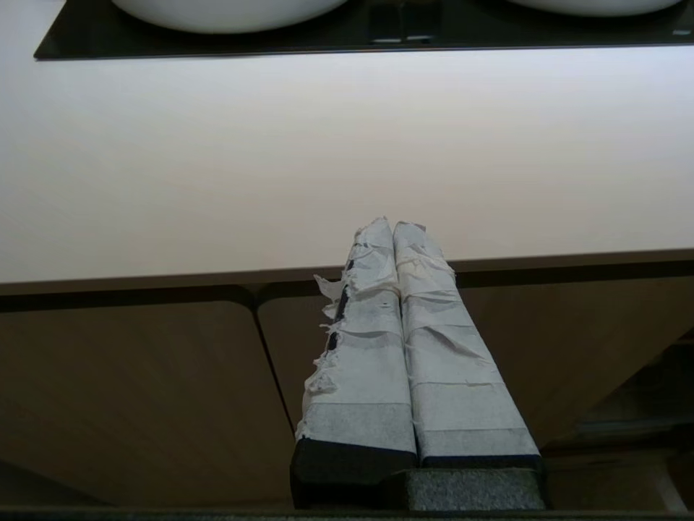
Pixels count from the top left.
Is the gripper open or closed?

The gripper is closed, with its two fingers side by side.

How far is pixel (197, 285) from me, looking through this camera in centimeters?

34.1

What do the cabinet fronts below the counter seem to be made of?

They seem to be made of wood or a wood-look material.

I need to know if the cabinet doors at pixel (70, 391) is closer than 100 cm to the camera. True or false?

True.

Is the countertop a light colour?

Yes, it is light.

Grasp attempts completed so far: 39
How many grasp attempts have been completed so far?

39 grasp attempts have been completed so far.

